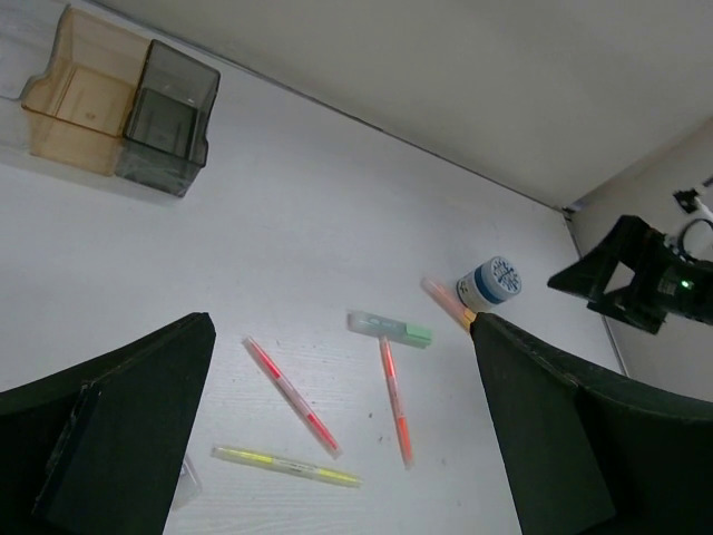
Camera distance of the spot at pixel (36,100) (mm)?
approximately 410 mm
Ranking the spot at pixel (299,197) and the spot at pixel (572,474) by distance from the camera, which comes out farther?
the spot at pixel (299,197)
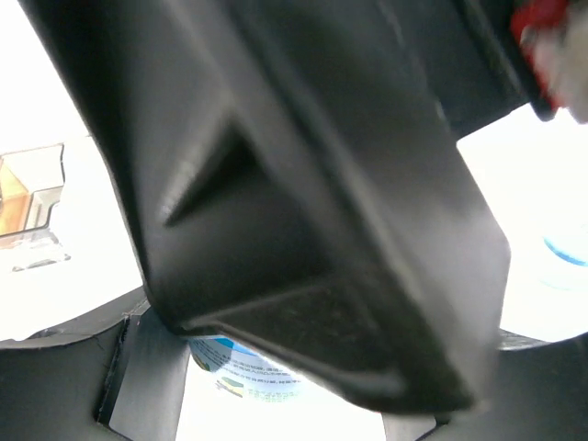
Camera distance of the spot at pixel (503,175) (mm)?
approximately 460 mm
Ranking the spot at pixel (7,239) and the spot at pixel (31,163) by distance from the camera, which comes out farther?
the spot at pixel (31,163)
